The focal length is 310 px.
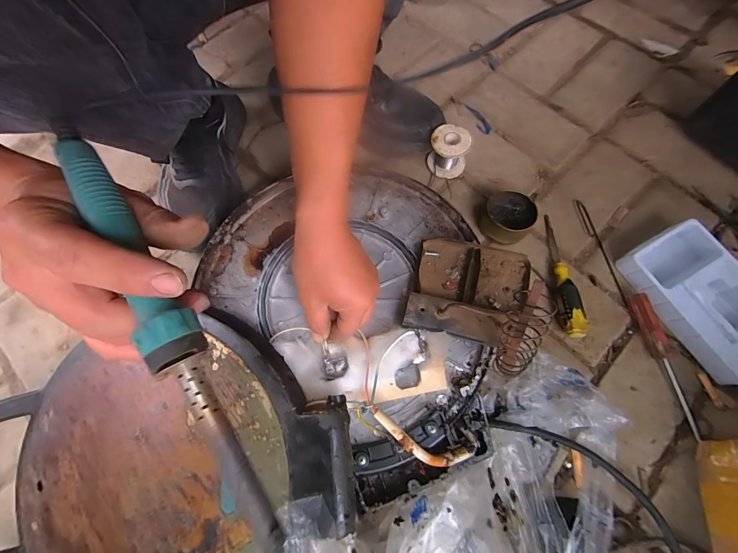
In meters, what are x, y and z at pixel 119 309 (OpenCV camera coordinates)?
(-0.122, 0.016, 0.153)

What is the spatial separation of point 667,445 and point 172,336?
498 mm

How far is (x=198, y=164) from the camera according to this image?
1.269ft

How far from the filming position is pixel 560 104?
19.64 inches

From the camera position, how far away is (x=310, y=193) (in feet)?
0.86

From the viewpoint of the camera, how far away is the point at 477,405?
1.020 feet

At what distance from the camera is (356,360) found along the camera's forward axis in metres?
0.31

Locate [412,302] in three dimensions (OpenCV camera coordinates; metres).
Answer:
(0.043, 0.026, 0.314)

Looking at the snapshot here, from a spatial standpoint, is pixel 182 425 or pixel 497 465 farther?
pixel 497 465

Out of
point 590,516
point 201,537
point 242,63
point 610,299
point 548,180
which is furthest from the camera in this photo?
point 242,63

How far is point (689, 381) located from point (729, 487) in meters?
0.11

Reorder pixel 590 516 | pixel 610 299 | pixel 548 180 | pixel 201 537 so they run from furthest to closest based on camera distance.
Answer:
pixel 548 180, pixel 610 299, pixel 590 516, pixel 201 537

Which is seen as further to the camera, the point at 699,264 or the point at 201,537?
the point at 699,264

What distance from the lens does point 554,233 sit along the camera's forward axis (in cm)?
42.5

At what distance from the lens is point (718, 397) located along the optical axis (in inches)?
14.21

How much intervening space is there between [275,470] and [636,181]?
58.3 centimetres

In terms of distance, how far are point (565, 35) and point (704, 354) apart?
1.822 feet

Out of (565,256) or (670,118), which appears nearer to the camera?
(565,256)

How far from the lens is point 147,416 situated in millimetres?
280

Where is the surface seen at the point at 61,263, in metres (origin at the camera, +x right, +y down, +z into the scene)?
(-0.129, -0.005, 0.131)

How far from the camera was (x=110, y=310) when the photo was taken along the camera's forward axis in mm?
151

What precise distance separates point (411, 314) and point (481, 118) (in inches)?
14.09
